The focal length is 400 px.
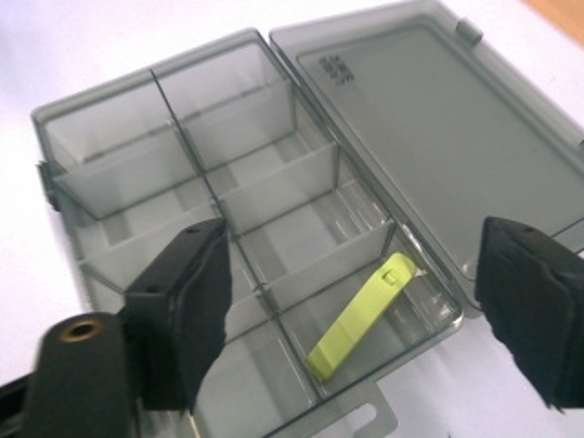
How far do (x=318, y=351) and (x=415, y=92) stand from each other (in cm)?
17.3

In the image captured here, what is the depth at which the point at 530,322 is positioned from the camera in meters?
0.075

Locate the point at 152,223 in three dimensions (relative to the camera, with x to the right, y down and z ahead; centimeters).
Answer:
(-7.7, 0.3, 22.6)

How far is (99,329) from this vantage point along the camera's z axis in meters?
0.067

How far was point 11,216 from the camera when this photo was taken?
0.235 meters

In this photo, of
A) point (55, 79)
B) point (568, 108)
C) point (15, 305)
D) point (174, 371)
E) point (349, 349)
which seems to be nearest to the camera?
point (174, 371)

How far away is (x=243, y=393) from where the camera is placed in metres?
0.182

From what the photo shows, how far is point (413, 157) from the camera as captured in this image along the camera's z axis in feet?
0.742

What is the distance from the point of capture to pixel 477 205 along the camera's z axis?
21.0 cm

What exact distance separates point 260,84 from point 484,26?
0.172m

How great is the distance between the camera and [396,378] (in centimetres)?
18.0

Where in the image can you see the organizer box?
(234, 238)

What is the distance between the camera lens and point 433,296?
18.8 cm

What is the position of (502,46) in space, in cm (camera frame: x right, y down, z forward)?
(15.0, -12.3, 27.1)

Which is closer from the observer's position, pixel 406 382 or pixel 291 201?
pixel 406 382

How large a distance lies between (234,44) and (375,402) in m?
0.202

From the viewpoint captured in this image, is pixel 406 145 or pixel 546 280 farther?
pixel 406 145

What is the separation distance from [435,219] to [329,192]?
60 millimetres
